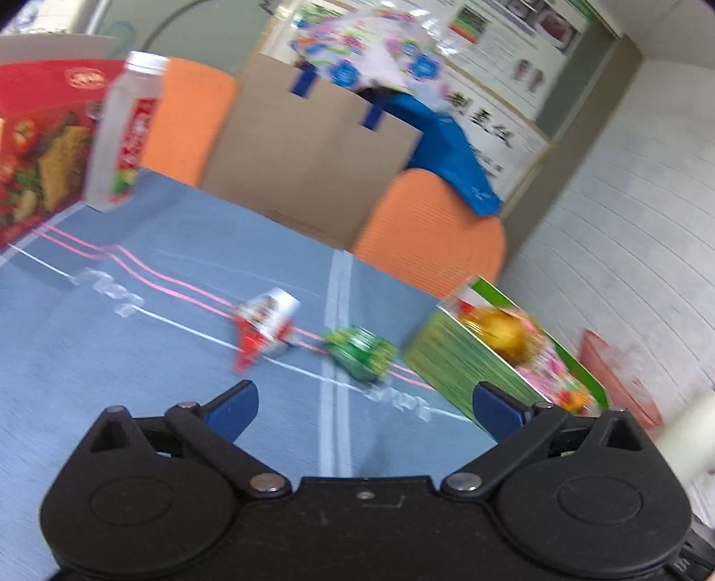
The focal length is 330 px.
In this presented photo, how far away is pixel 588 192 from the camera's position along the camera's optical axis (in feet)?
2.792

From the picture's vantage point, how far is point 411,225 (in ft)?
2.222

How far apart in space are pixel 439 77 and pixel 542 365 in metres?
0.759

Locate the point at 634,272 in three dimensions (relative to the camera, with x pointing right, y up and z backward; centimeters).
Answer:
(67.4, 8.6, -64.0)

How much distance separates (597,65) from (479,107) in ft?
1.726

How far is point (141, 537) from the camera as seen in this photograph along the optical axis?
0.037 m

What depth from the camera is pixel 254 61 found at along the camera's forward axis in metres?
0.529

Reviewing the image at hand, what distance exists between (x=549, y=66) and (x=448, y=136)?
0.562 meters

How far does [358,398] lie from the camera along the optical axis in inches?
9.73

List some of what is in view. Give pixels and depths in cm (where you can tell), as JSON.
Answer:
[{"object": "cardboard sheet", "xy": [309, 156], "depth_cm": 66.0}, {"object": "drink bottle", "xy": [127, 130], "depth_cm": 20.8}, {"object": "red cracker box", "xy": [35, 148]}, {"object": "red-and-white triangular packet", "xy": [264, 323], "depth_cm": 20.4}, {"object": "green snack packet", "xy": [362, 352], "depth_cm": 25.2}]

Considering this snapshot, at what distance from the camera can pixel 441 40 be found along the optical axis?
708mm

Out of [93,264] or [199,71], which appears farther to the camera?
[199,71]

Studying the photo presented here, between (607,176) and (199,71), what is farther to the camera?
(607,176)

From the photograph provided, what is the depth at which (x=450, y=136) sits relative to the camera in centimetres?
64.4

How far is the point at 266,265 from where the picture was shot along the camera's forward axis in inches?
12.63

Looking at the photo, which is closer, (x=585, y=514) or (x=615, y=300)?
(x=585, y=514)

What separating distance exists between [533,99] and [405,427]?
3.395 feet

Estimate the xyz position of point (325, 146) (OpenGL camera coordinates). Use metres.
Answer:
(-0.090, 0.344, -0.657)
